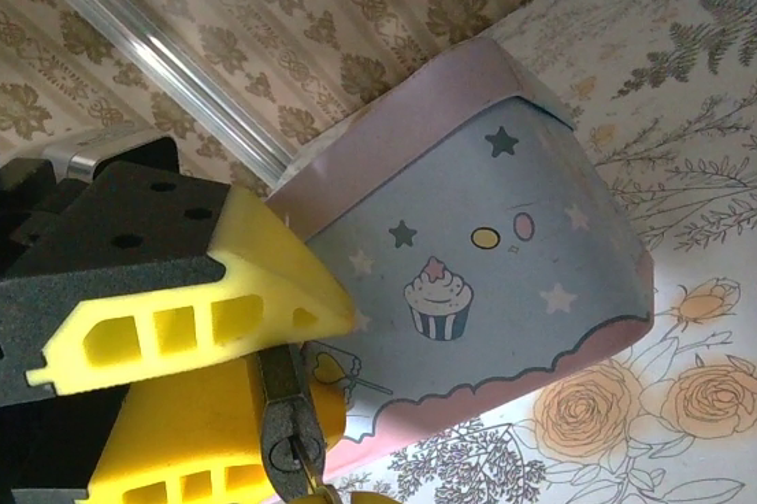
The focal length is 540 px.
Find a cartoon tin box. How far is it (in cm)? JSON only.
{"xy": [489, 260], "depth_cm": 12.0}
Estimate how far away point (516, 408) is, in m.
0.22
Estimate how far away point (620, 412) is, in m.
0.18
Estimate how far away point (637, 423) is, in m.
0.18
